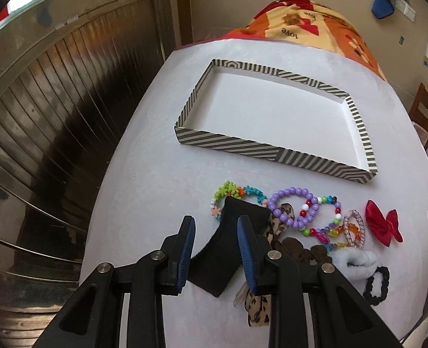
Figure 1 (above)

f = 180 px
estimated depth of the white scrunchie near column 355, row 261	141 mm
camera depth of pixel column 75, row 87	236 mm
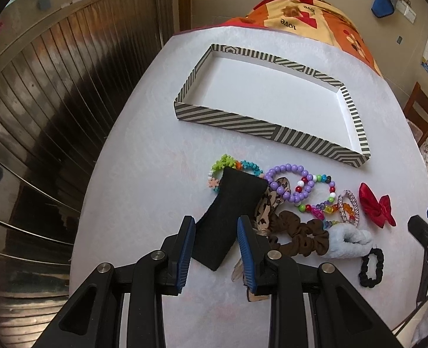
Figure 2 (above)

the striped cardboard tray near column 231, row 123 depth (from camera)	244 mm
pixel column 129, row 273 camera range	68 mm
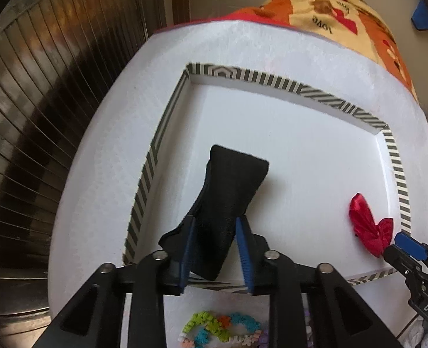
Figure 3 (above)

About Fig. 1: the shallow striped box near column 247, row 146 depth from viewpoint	234 mm
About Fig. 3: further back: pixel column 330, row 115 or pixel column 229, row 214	pixel column 330, row 115
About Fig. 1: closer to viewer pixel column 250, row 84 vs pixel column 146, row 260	pixel column 146, row 260
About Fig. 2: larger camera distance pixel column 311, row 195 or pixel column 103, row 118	pixel column 103, row 118
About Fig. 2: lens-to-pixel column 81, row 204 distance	318 mm
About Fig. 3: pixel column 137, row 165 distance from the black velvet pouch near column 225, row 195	99 mm
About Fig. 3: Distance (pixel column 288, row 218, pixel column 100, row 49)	429 mm
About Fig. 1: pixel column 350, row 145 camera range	270 mm
